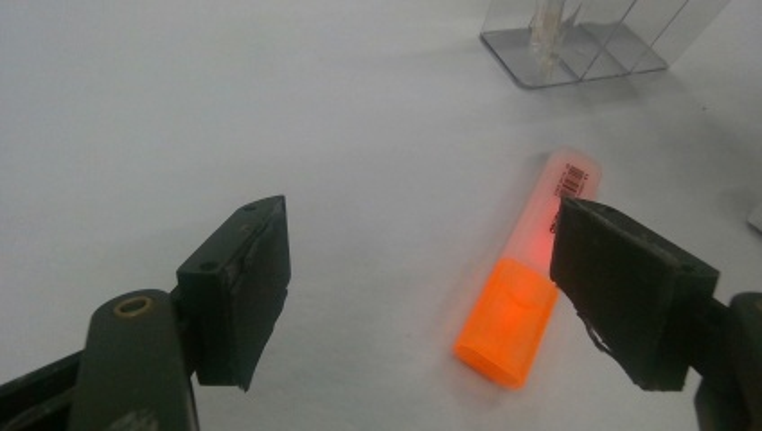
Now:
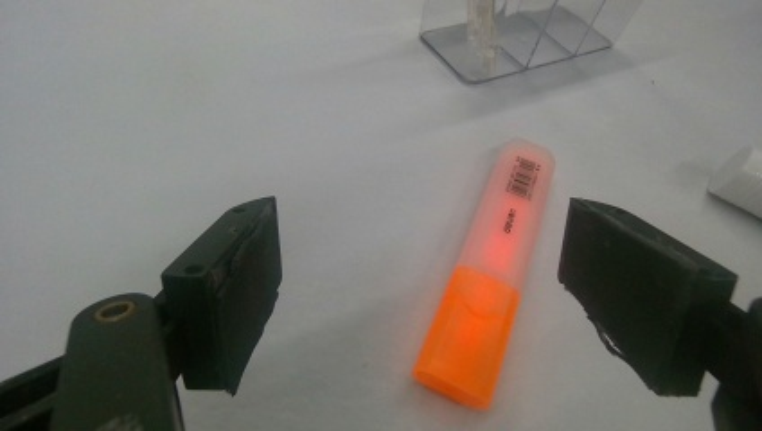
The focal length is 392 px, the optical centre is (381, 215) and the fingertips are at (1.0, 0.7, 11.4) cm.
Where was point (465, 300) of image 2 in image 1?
[508, 288]
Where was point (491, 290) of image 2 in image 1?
[533, 281]
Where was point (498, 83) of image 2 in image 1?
[553, 91]
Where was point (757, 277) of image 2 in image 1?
out of view
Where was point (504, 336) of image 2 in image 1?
[542, 324]
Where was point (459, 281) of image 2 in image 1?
[502, 270]
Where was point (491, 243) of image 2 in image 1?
[536, 239]
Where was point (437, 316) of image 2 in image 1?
[481, 299]
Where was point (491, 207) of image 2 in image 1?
[538, 208]
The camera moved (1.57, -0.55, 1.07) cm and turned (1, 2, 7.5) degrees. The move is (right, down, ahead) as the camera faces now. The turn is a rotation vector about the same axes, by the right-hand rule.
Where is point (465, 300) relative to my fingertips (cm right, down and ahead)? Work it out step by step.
In image 1: (508, 288)
Lens distortion: small
With the camera's turn undone = (508, 288) rotated by (-1, -2, -7.5) degrees = (502, 278)
Disparity in x = 502 - 465 = 37 px
Pixels from centre = 502 - 381 = 121 px
Depth = (focal length · move right - pixels from centre · move ahead) / disparity = (392 · 1.57 - 121 · 1.07) / 37 = (615.44 - 129.47) / 37 = 485.97 / 37 = 13.1 cm
Right of the camera = (x - centre x) · depth / focal length = (465 - 381) · 13.1 / 392 = 2.8 cm
Down from the camera = (y - centre y) · depth / focal length = (300 - 215) · 13.1 / 392 = 2.8 cm
Offset = (right, down, depth) - fingertips = (2.8, 2.8, 13.1) - (1.0, 0.7, 11.4) = (1.8, 2.1, 1.7) cm
Would the fingertips close on that exact spot? no
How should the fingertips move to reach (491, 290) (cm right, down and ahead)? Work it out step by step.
In image 1: (533, 281)
Lens distortion: small
With the camera's turn undone = (533, 281) rotated by (-1, -2, -7.5) degrees = (526, 268)
Disparity in x = 526 - 491 = 35 px
Pixels from centre = 526 - 381 = 145 px
Depth = (focal length · move right - pixels from centre · move ahead) / disparity = (392 · 1.57 - 145 · 1.07) / 35 = (615.44 - 155.15) / 35 = 460.29 / 35 = 13.2 cm
Right of the camera = (x - centre x) · depth / focal length = (491 - 381) · 13.2 / 392 = 3.7 cm
Down from the camera = (y - centre y) · depth / focal length = (290 - 215) · 13.2 / 392 = 2.5 cm
Offset = (right, down, depth) - fingertips = (3.7, 2.5, 13.2) - (1.0, 0.7, 11.4) = (2.7, 1.8, 1.8) cm
Would the fingertips close on that exact spot? no
